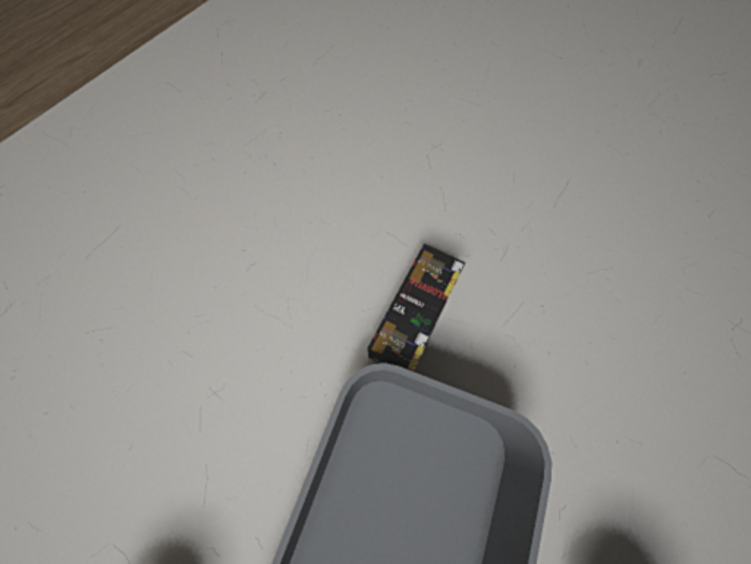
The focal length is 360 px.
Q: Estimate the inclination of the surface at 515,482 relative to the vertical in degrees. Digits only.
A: 0
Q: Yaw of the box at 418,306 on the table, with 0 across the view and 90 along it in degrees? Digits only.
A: 62
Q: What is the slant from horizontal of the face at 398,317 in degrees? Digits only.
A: 0
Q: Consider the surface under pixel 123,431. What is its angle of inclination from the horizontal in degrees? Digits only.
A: 0
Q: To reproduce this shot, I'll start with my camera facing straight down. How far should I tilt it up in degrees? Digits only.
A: 21
